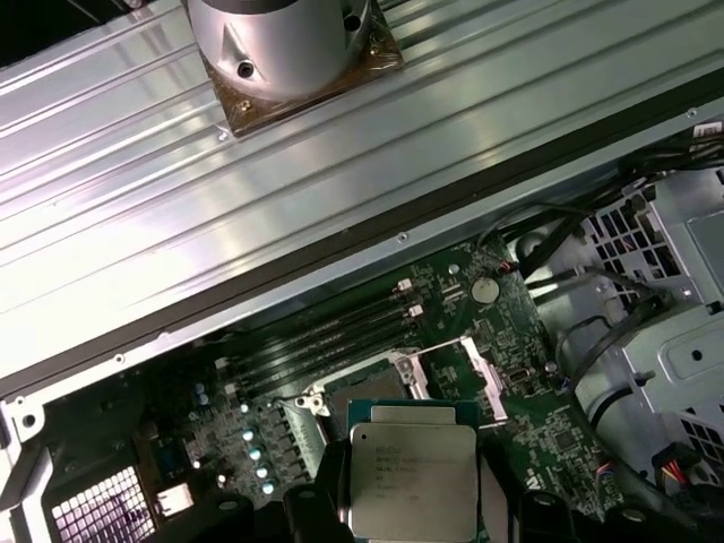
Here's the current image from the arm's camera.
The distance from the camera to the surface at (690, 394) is 24.5 centimeters.
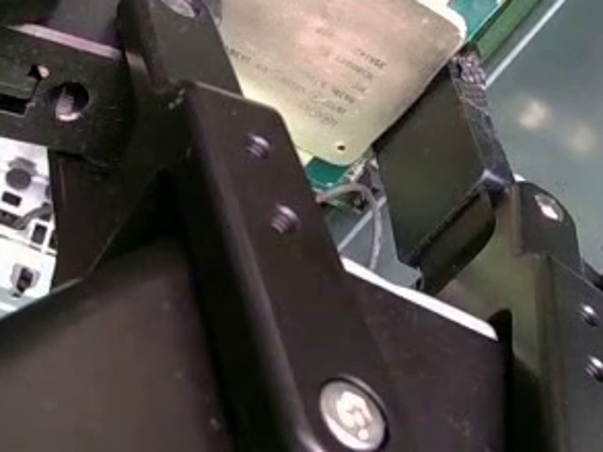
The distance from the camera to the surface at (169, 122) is 9.4 centimeters.
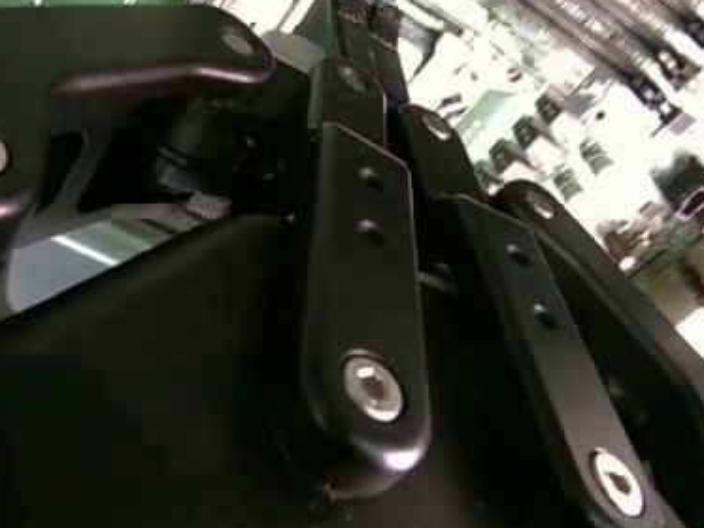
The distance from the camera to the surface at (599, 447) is 8.2 centimeters.
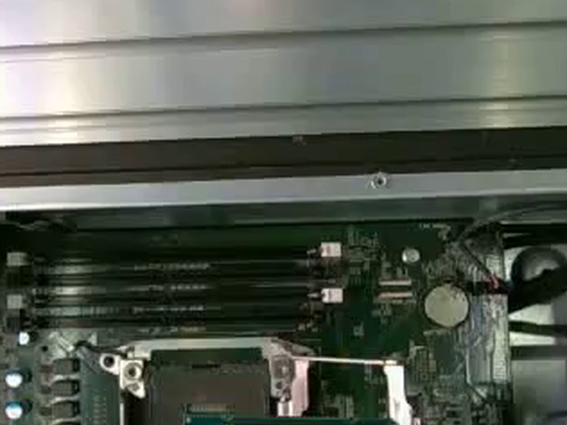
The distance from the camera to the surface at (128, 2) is 37.9 centimeters.
